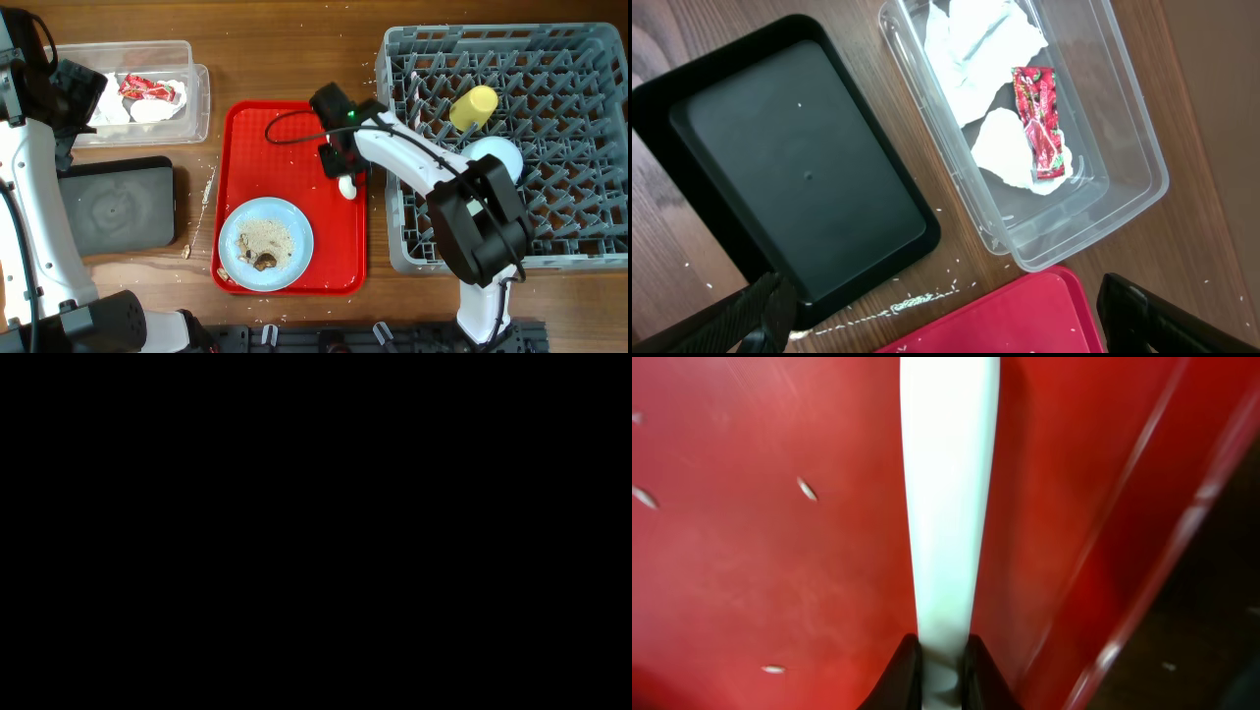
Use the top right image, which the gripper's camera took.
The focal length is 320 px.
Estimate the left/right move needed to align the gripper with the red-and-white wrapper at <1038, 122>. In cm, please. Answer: Just about 11 cm to the right.
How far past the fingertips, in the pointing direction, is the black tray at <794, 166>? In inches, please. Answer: Around 9 in forward.
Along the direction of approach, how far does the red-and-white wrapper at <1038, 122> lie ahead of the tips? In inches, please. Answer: 12 in in the pointing direction.
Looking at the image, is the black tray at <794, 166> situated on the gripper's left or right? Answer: Left for the black tray at <794, 166>.
